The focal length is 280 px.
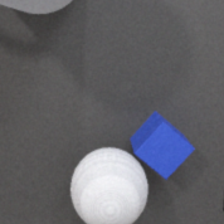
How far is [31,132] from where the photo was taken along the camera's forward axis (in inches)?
9.17

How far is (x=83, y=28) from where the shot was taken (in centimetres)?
21.1

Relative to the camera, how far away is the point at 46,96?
0.23 meters

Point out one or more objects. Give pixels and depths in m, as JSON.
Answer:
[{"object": "cube", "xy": [160, 145], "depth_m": 0.206}, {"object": "ball", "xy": [108, 189], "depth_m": 0.189}]

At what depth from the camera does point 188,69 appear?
223mm
